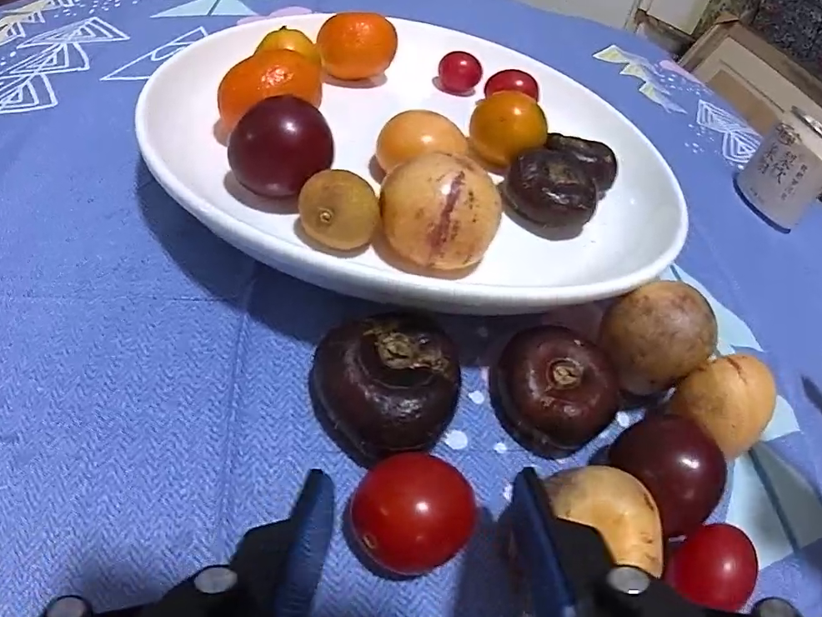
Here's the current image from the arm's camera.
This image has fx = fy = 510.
Can the hand, opened 5 centimeters, get around the red tomato seen at x=413, y=509?
Answer:
Yes.
How far from the camera would you say the white plate is? Reply in plain English.
Answer:
The white plate appears at a camera distance of 21.4 centimeters.
How far is the red tomato seen at x=413, y=509 from me, looking through this camera? Reply in plain English.
Answer:
Measured from the camera, the red tomato seen at x=413, y=509 is 11.5 centimeters away.
